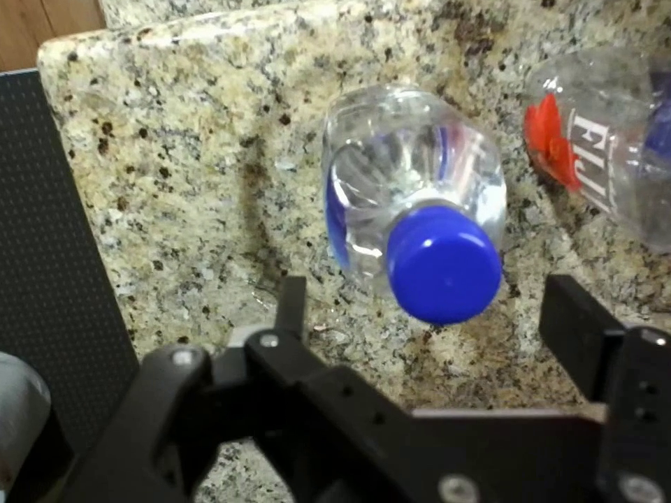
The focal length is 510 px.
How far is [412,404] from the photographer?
36.9 cm

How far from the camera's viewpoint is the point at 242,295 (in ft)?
1.100

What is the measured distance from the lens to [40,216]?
1.335 metres

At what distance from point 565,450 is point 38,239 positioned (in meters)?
1.519

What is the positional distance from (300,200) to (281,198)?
12mm

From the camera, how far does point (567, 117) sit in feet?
0.734

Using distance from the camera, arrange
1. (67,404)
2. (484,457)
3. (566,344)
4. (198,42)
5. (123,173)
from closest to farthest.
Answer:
(484,457) → (566,344) → (198,42) → (123,173) → (67,404)

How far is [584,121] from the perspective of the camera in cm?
20.9

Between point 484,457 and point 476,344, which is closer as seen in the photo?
point 484,457

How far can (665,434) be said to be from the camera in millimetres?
83

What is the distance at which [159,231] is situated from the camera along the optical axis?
31.8 centimetres

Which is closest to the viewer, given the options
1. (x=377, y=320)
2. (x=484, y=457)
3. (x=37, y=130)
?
(x=484, y=457)

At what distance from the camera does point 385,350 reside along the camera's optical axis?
0.350 m

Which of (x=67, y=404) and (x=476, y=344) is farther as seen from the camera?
(x=67, y=404)

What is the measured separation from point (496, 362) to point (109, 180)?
27.9cm

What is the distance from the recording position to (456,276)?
0.133m

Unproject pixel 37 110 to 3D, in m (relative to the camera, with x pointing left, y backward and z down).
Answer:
(0.716, -1.232, -0.340)

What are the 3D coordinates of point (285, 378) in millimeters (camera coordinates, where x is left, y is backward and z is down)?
(10, -102, 25)

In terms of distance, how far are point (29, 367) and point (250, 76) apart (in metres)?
1.564

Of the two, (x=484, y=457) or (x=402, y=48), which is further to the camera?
(x=402, y=48)

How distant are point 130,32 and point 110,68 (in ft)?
0.074

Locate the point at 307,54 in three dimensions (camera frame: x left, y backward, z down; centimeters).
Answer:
(1.5, -27.8, -10.7)

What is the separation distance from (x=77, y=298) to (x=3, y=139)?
452 mm
